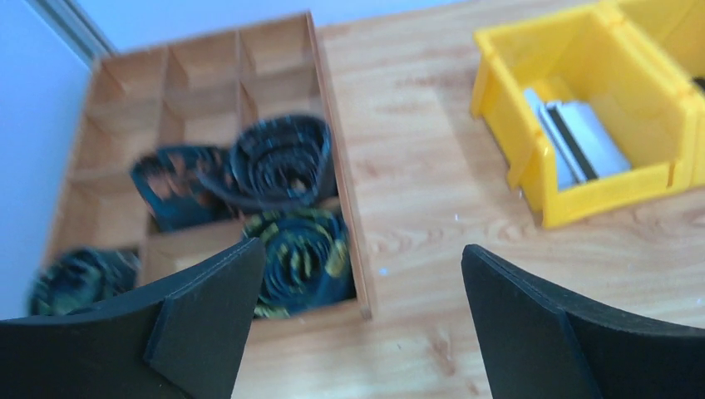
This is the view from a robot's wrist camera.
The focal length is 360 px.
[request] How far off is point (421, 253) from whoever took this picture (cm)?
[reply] 31.2
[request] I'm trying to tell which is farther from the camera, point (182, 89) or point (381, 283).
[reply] point (182, 89)
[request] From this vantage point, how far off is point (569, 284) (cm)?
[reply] 28.6
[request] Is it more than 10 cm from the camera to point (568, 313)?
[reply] No
